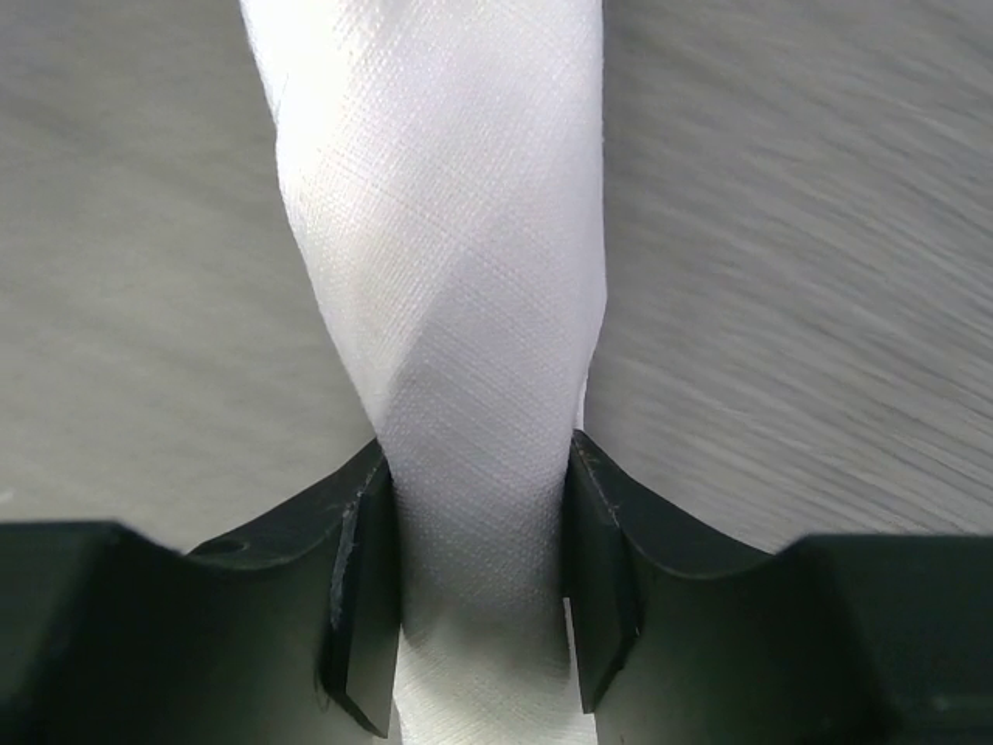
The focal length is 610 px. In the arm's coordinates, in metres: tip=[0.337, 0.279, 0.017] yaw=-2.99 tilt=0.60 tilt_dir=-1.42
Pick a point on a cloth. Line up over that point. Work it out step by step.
Cloth: pixel (439, 159)
Going straight down, the gripper lands at: (487, 445)
Gap right in the image ≈ -0.008 m
Gap up in the image ≈ 0.064 m
Image right, in the arm's axes = (cos(yaw), sin(yaw)) = (cos(-2.99), sin(-2.99)) = (-0.989, -0.151)
Image up, in the arm's axes = (-sin(yaw), cos(yaw)) = (0.151, -0.989)
Move = gap right × image right + gap up × image up = -0.008 × (-0.989, -0.151) + 0.064 × (0.151, -0.989) = (0.018, -0.062) m
Target = tip + move = (0.337, 0.279) + (0.018, -0.062) = (0.355, 0.217) m
Length of the move = √(0.018² + (-0.062)²) = 0.065 m
Lined up already (within 0.02 m)? 0.065 ≥ 0.02, so no
